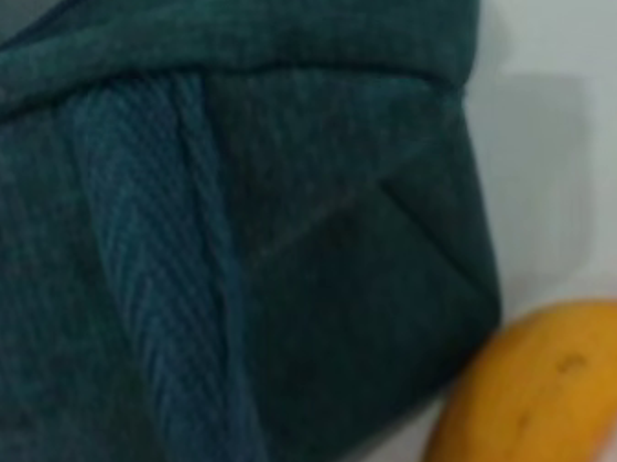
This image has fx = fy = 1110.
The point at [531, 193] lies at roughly 0.311 meters from the camera.
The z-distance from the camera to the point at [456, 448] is 0.270 meters.
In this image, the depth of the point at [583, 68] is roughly 0.329 meters.
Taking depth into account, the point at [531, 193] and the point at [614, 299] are 0.039 meters apart.
